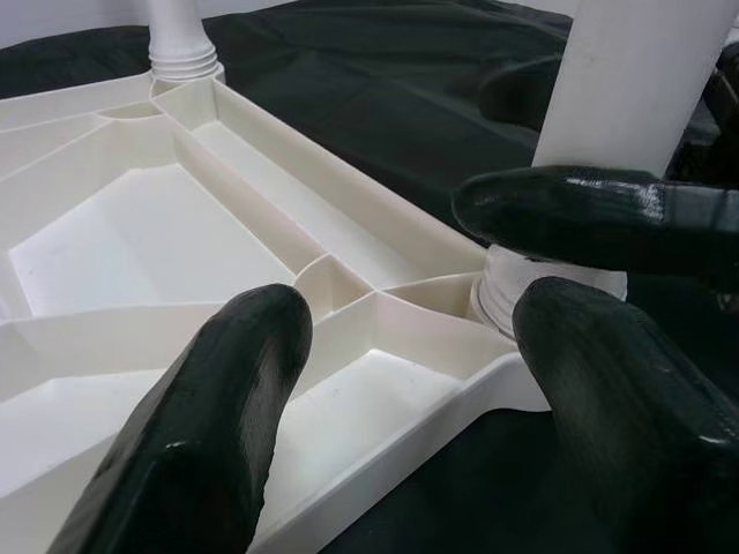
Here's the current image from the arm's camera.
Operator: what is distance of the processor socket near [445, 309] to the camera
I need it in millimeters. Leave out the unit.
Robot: processor socket not found
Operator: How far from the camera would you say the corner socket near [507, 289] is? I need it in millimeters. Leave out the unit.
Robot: 149
